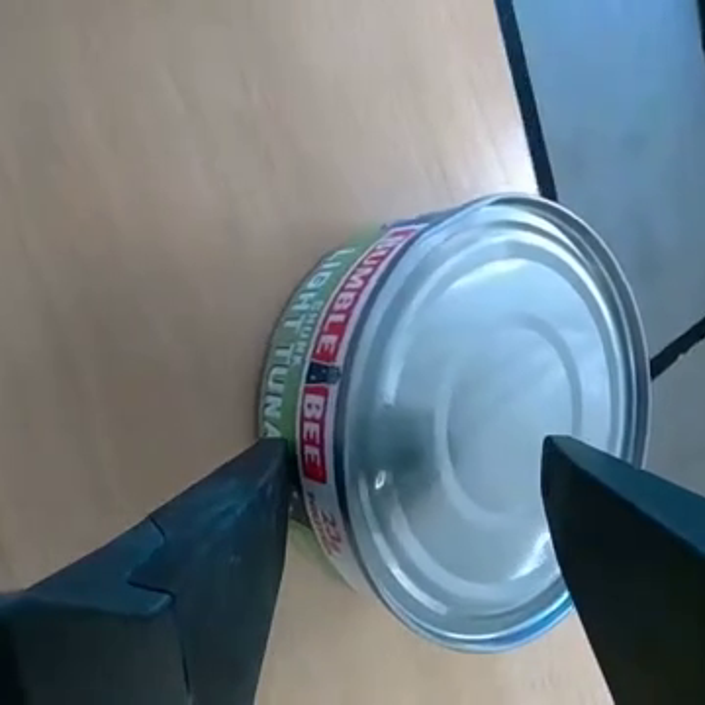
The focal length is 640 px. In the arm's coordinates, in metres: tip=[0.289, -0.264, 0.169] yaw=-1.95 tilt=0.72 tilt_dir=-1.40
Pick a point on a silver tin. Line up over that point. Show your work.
Silver tin: pixel (461, 423)
Going straight down, the gripper lands at: (408, 460)
Offset right in the image ≈ 0.013 m
Offset up in the image ≈ 0.005 m
Image right, in the arm's axes = (cos(yaw), sin(yaw)) = (cos(-1.95), sin(-1.95)) = (-0.370, -0.929)
Image up, in the arm's axes = (-sin(yaw), cos(yaw)) = (0.929, -0.370)
Move = offset right * image right + offset up * image up = 0.013 * (-0.370, -0.929) + 0.005 * (0.929, -0.370) = (0.000, -0.014) m
Goal = tip + move = (0.289, -0.264) + (0.000, -0.014) = (0.289, -0.278) m
Length of the move = sqrt(0.000^2 + (-0.014)^2) = 0.014 m
Lined up already (within 0.02 m)? 0.014 < 0.02, so yes
